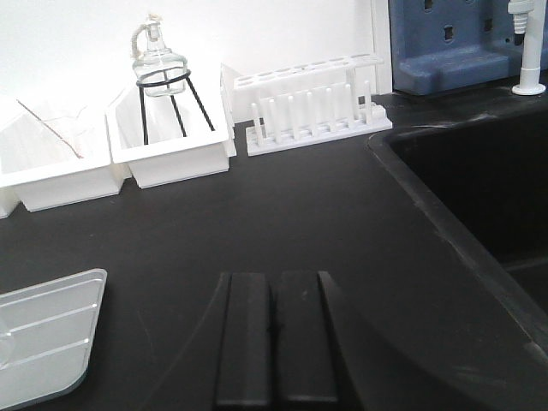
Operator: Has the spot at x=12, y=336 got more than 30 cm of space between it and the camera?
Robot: Yes.
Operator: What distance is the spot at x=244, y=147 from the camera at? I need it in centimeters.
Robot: ~67.0 cm.
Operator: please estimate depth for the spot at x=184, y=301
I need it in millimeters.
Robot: ~377 mm.
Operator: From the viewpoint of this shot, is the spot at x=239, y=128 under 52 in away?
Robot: Yes.
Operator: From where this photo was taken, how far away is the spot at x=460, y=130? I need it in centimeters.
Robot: ~59.8 cm.
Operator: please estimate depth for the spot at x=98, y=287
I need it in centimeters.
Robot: ~40.9 cm.
